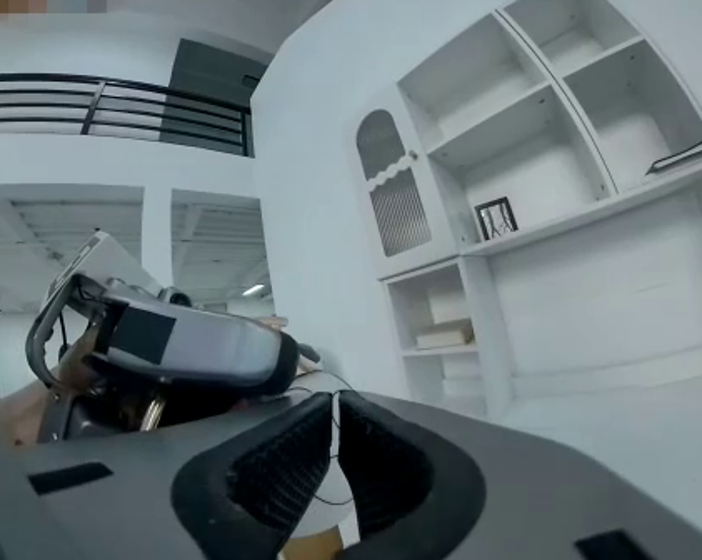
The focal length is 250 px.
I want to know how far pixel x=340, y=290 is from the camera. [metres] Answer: Maybe 1.40 m.
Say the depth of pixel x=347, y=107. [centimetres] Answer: Close to 126 cm.
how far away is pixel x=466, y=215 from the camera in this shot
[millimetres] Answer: I'd say 769 mm.
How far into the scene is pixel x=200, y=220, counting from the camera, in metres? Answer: 2.38 m or so.
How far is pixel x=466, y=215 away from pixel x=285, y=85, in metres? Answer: It's about 2.02 m.
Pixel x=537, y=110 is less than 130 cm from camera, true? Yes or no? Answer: Yes.
